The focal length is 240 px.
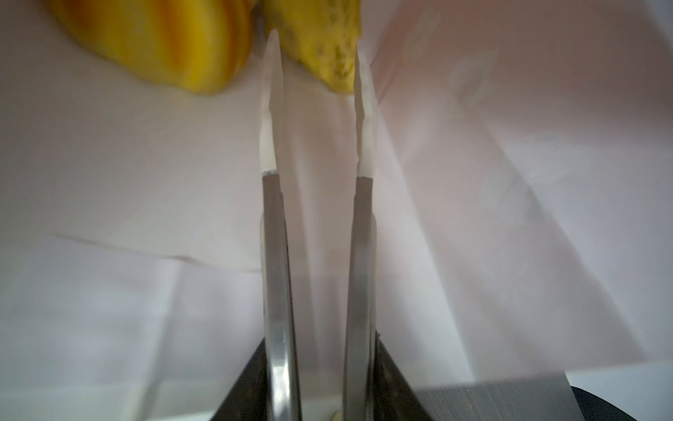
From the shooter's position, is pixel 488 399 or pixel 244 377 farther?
pixel 488 399

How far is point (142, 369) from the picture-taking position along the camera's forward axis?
0.387 feet

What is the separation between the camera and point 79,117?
0.123 meters

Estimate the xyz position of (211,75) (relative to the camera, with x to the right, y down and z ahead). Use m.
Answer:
(-0.067, -0.078, 0.143)

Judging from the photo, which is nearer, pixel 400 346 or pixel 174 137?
pixel 174 137

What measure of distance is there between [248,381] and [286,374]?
0.011m

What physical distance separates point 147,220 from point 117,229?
0.044 feet

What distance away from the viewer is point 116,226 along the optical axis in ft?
0.403

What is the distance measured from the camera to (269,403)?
6.4 centimetres

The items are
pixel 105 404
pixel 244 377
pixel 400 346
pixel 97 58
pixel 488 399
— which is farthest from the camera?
pixel 488 399

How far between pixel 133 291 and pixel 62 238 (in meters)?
0.038

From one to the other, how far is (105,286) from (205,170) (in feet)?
0.245

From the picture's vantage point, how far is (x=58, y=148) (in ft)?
0.384

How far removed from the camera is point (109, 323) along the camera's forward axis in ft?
0.376

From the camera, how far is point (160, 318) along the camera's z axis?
124mm

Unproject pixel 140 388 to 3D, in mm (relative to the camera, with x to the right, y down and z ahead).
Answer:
(-90, 81, 117)

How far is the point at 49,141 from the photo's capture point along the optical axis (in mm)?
116
